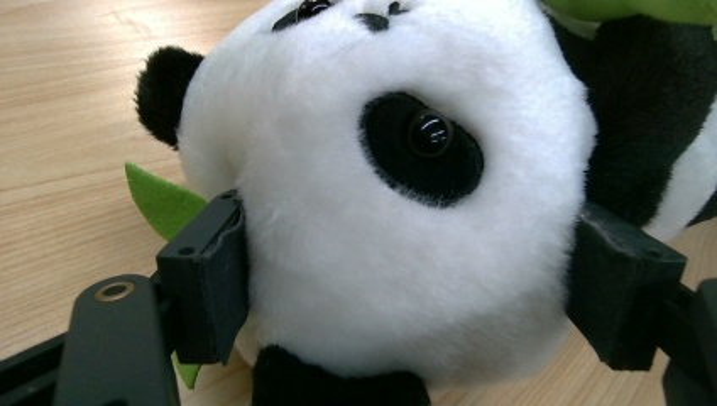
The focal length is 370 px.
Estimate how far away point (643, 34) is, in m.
0.081
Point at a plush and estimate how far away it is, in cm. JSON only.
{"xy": [415, 127], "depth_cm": 7.1}
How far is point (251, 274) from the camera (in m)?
0.082
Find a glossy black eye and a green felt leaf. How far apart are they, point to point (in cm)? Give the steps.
Glossy black eye: pixel (425, 156), depth: about 7.2 cm
Green felt leaf: pixel (168, 205), depth: about 11.8 cm
Difference across the image: about 7.5 cm
Depth difference = 11.8 - 7.2 = 4.6 cm
Total distance = sqrt(difference across the image^2 + depth difference^2) = sqrt(7.5^2 + 4.6^2) = 8.8 cm
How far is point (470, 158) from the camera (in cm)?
7.1
